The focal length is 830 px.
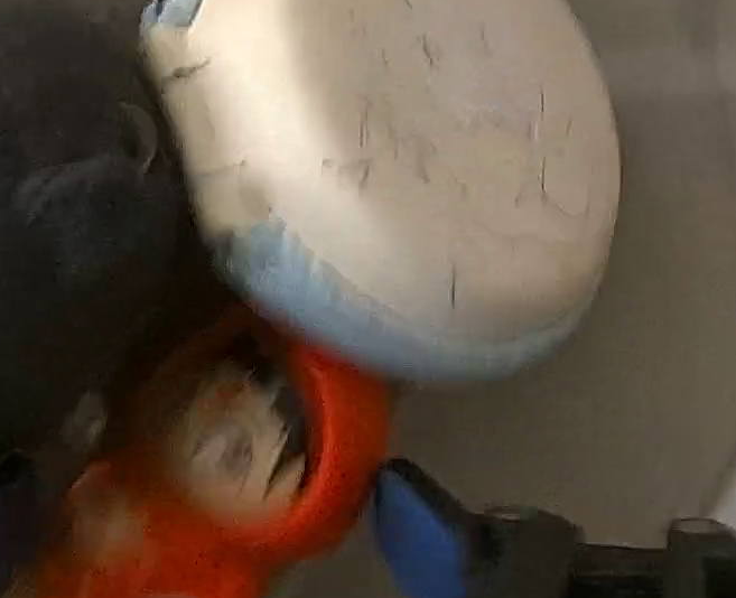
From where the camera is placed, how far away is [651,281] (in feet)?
0.96

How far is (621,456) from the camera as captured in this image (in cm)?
29.7

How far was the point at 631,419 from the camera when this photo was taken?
29.6cm

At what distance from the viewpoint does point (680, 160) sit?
0.952 ft

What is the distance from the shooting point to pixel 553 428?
0.916ft

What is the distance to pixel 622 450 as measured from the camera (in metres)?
0.30

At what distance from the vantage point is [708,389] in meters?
0.32

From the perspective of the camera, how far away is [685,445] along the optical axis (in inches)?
12.34

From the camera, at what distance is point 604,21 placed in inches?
10.33
